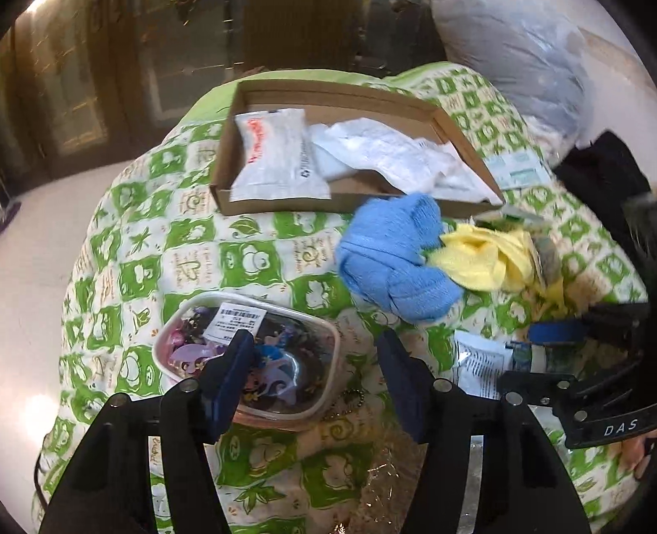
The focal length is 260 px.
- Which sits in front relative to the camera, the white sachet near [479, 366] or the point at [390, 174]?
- the white sachet near [479, 366]
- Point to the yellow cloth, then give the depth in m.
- [484, 261], 0.167m
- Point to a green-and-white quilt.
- [160, 244]
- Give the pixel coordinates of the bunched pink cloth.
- The camera can't see the bunched pink cloth from here.
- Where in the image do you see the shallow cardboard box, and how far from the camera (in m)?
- [286, 206], 0.208m
